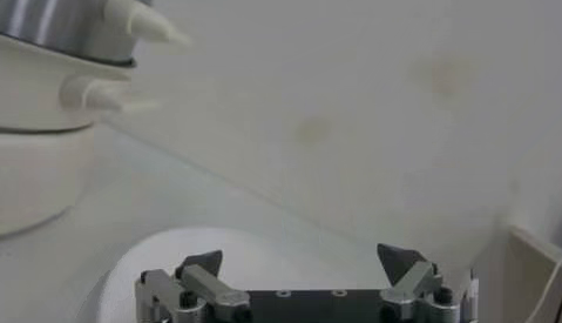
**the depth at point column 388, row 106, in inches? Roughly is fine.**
25 in.

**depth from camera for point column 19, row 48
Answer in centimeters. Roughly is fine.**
22 cm, roughly.

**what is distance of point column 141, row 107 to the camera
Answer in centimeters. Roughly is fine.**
Estimated at 30 cm.

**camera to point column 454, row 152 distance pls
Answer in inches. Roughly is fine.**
The depth is 25 in.

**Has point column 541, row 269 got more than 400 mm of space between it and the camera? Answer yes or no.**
yes

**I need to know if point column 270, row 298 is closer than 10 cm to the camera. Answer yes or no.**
no

